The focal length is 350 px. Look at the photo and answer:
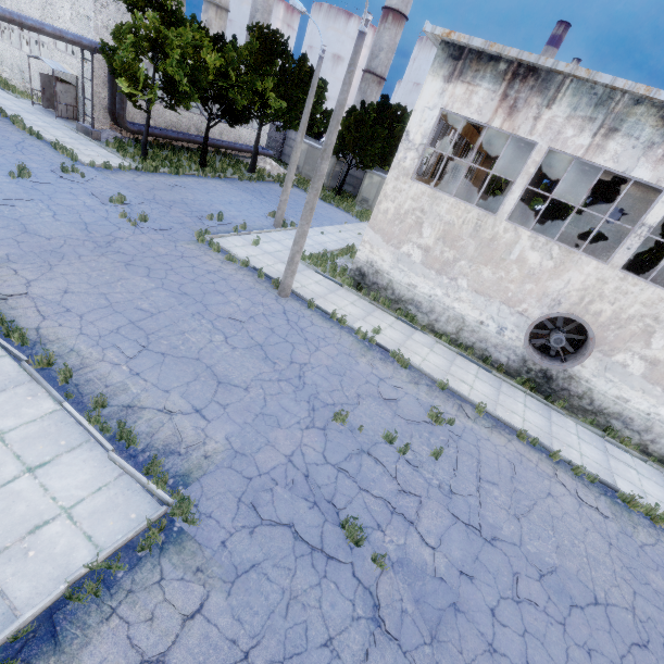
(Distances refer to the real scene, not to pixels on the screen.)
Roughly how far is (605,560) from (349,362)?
8162 millimetres

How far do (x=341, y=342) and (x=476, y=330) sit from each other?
635cm

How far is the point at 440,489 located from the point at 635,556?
534 cm

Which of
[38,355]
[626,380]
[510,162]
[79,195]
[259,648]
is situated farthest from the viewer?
[510,162]

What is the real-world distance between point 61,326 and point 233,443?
211 inches

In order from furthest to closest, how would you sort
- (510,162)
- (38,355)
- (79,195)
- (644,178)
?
(510,162) > (79,195) > (644,178) > (38,355)

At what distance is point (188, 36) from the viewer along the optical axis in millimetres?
19552

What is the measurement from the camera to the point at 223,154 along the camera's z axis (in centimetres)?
3263

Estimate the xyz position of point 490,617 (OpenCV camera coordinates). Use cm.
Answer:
(289, 521, 632)

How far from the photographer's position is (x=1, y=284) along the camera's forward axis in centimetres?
915

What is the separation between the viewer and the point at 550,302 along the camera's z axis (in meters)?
13.3

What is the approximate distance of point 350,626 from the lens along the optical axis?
5486mm

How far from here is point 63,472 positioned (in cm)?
593

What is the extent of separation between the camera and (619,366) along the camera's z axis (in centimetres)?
1279

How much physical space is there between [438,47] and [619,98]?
617cm

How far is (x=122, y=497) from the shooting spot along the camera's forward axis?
5.91 metres

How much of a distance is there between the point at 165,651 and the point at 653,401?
52.8 ft

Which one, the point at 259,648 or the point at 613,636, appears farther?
the point at 613,636

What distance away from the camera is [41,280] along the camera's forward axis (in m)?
9.79

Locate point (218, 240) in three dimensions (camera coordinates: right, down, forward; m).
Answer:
(-5.30, -4.28, 16.33)

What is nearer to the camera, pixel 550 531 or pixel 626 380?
pixel 550 531

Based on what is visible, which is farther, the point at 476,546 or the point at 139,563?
the point at 476,546

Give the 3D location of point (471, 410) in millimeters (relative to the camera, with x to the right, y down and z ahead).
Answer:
(4644, 2614, 11604)
